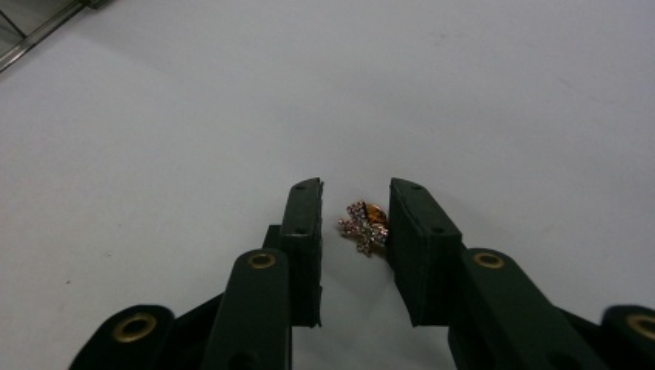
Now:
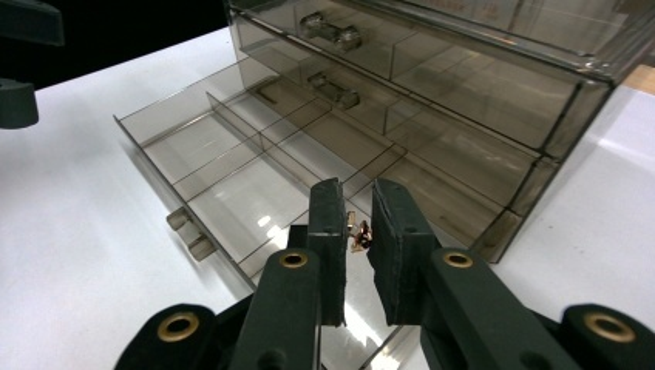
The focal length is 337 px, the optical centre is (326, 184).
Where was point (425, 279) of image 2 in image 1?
on the gripper
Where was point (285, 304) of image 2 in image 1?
on the gripper
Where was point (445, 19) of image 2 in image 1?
out of view
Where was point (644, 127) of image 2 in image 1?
out of view
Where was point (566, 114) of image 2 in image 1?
out of view
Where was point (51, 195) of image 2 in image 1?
out of view
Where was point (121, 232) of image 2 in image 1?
out of view
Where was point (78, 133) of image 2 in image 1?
out of view
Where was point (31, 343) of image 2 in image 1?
out of view
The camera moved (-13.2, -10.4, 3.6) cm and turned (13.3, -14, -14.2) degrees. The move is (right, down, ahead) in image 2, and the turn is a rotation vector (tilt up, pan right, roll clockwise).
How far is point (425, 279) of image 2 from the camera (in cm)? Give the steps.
In image 1: it moves with the camera, so can't triangulate
Estimated depth ≈ 7.1 cm
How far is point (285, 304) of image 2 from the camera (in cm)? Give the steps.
In image 1: it moves with the camera, so can't triangulate
Estimated depth ≈ 5.6 cm
